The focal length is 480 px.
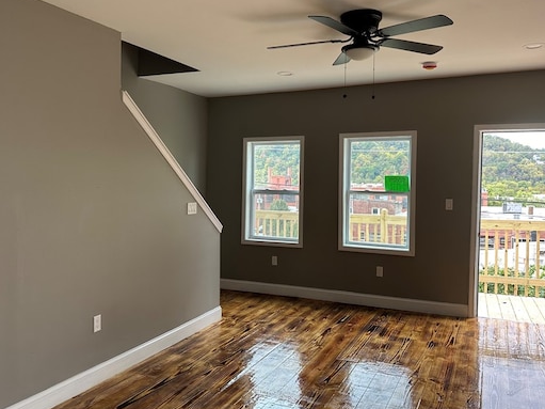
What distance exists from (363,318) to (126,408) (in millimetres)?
2787

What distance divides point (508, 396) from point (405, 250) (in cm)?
231

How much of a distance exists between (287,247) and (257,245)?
0.42 meters

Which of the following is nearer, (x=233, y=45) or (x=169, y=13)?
(x=169, y=13)

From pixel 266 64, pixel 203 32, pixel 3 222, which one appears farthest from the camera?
pixel 266 64

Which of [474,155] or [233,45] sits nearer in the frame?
[233,45]

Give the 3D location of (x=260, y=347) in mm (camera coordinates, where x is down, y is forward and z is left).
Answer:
(1245, 4211, 104)

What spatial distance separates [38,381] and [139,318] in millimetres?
961

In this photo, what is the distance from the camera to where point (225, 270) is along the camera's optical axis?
21.2 feet

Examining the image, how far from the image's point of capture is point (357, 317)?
16.9 feet

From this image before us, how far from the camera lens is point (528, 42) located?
12.2 feet

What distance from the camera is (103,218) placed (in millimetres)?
3434

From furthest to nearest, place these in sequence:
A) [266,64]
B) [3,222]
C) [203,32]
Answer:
[266,64]
[203,32]
[3,222]

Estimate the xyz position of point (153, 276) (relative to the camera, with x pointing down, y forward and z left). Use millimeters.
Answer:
(593, 3978, 994)

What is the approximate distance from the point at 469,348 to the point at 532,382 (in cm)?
73

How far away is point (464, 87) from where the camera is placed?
16.7 ft

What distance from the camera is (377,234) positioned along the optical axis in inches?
224

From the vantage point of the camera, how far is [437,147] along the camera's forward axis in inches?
206

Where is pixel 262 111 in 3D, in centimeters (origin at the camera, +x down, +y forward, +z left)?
(-120, 614, 13)

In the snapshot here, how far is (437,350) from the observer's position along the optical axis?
419 cm

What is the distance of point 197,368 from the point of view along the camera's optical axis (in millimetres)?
3732

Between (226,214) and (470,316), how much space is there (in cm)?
319

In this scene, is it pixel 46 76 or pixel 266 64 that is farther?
pixel 266 64
